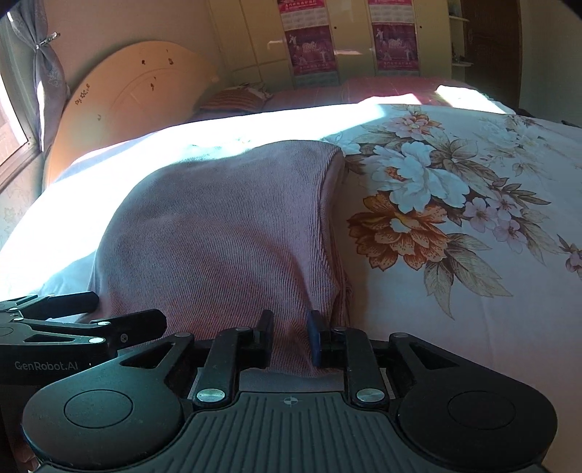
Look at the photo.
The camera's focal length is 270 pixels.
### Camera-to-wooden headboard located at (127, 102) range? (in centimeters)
98.1

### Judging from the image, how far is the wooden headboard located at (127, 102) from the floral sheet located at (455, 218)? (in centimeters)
139.0

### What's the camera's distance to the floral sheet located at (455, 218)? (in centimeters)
21.6

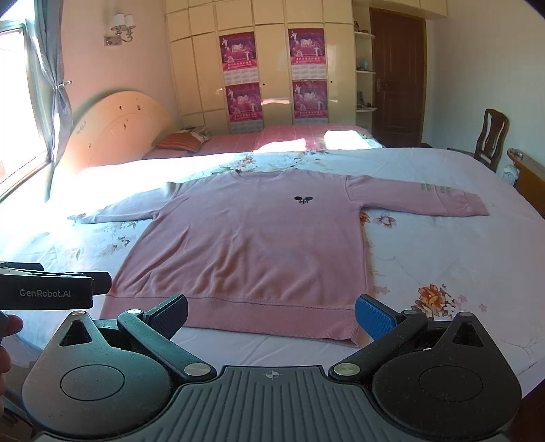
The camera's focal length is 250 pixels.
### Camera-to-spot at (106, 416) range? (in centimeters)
3.4

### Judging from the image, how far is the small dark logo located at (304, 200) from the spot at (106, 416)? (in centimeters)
58.3

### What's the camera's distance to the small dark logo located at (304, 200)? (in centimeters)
59.3

